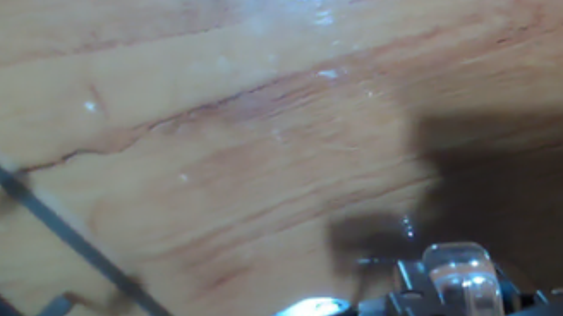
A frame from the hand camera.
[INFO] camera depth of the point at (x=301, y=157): 418 mm.
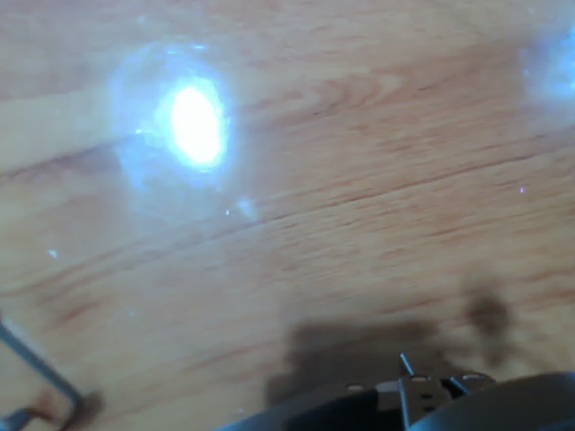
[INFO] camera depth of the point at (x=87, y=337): 388 mm.
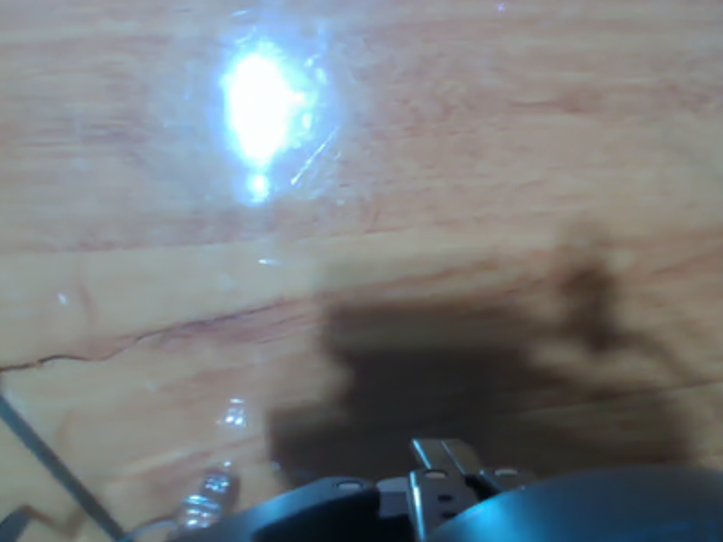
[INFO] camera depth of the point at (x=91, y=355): 406 mm.
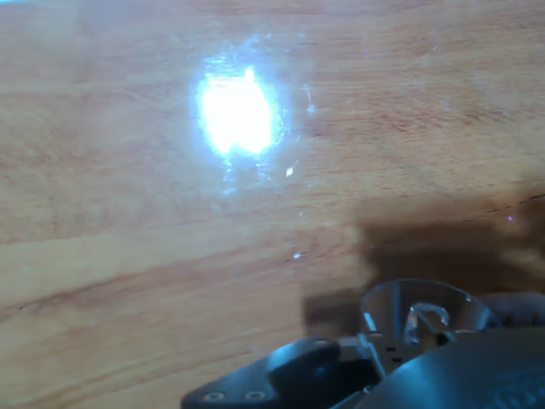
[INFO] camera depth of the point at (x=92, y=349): 384 mm.
